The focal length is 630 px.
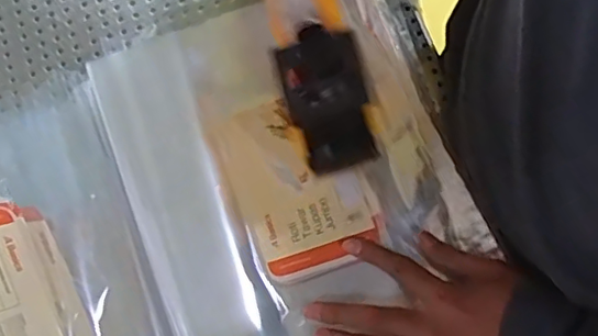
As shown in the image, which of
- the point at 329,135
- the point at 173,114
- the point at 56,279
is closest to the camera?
the point at 329,135

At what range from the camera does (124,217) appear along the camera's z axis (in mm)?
501

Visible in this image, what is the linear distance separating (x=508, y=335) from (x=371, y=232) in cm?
12.5

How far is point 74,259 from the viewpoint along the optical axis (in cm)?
48.8

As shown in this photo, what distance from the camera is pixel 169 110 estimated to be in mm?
526

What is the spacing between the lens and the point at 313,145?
0.399 metres

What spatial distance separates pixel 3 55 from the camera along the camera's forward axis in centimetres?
56.4

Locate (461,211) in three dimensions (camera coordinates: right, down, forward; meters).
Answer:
(0.121, 0.032, 0.466)

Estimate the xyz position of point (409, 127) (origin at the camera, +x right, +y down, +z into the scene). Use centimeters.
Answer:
(8.7, -3.2, 49.4)

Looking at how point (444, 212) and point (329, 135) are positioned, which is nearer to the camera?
point (329, 135)

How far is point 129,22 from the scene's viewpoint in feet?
1.852

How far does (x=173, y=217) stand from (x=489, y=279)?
0.247 m

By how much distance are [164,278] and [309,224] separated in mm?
120

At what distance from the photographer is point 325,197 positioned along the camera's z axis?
484 mm

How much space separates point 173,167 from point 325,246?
0.143 m

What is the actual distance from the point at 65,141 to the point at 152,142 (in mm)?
73

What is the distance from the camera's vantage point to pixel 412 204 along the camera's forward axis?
487 millimetres

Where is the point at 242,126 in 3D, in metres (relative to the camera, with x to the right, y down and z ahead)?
(-0.044, -0.032, 0.502)

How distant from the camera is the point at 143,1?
1.879ft

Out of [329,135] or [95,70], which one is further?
[95,70]

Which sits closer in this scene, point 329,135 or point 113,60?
point 329,135

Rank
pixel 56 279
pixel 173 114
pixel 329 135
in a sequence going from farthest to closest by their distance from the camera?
pixel 173 114 > pixel 56 279 > pixel 329 135

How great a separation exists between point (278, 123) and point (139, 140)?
11.5 cm
